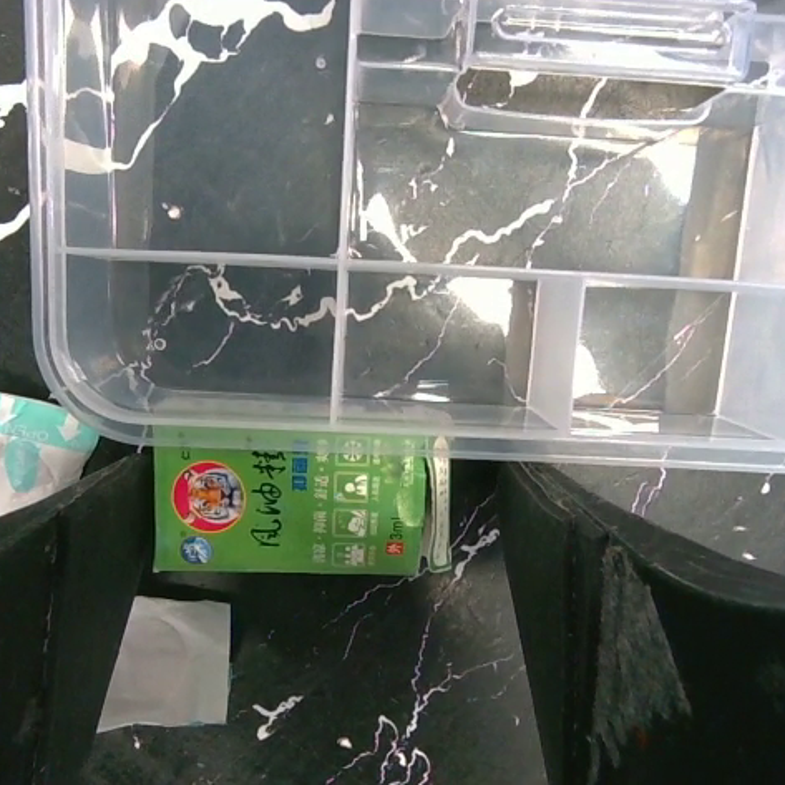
With the small green carton near [286, 505] as the goal, is the required motion of the white paper slip to the left or to the right in the image?
a. right
b. left
=> a
quick one: in the image, would the small green carton near [286, 505] go down or up to get to the white paper slip?
a. up
b. down
=> b
